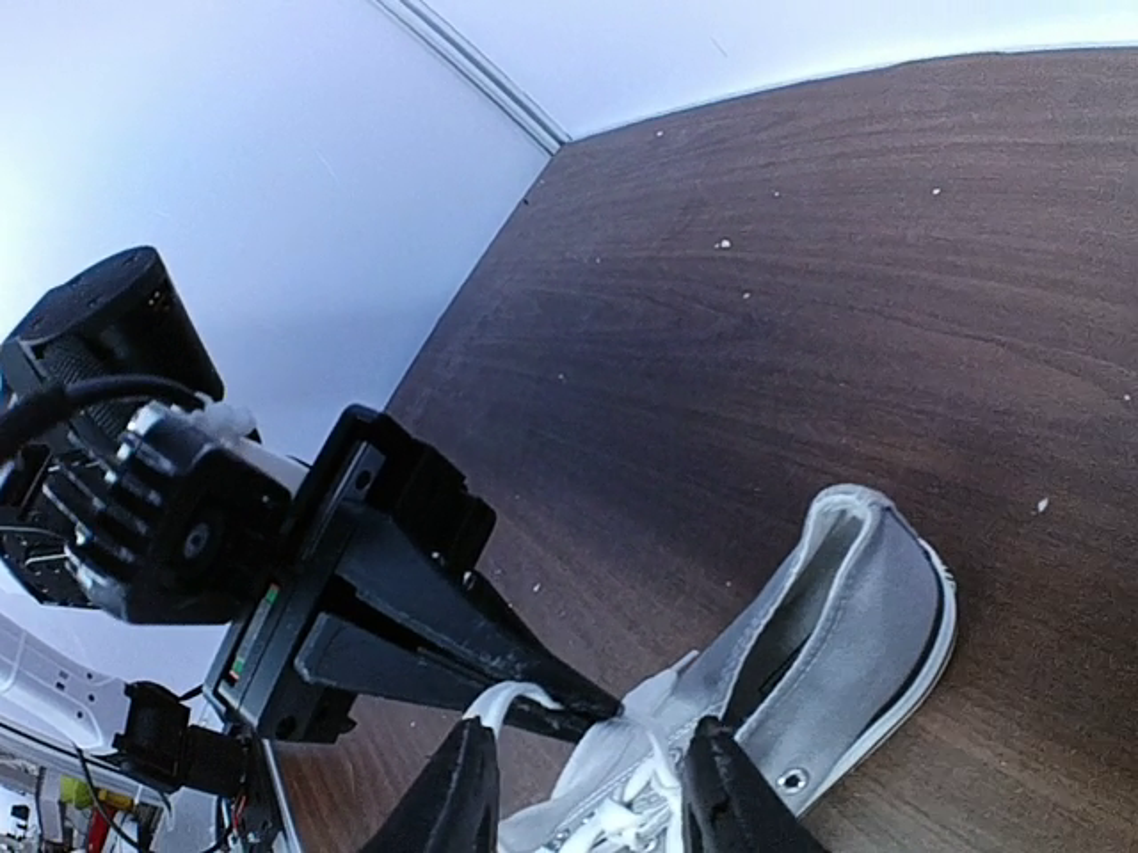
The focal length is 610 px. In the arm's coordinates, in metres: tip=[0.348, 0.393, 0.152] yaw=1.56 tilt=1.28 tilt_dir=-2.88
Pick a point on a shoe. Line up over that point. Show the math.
Shoe: at (840, 649)
Spot straight below the gripper: (812, 783)
Error right in the image: about 0.022 m
Error up in the image: about 0.032 m
Image right, in the arm's axes = (cos(yaw), sin(yaw)) = (cos(1.56), sin(1.56)) = (0.011, 1.000)
Image up, in the arm's axes = (-sin(yaw), cos(yaw)) = (-1.000, 0.011)
Move = error right * image right + error up * image up = 0.022 * (0.011, 1.000) + 0.032 * (-1.000, 0.011) = (-0.032, 0.022) m
Goal = tip + move = (0.348, 0.393) + (-0.032, 0.022) = (0.316, 0.415) m
Length of the move = sqrt((-0.032)^2 + 0.022^2) = 0.039 m
Already lined up (within 0.02 m)? 0.039 >= 0.02, so no
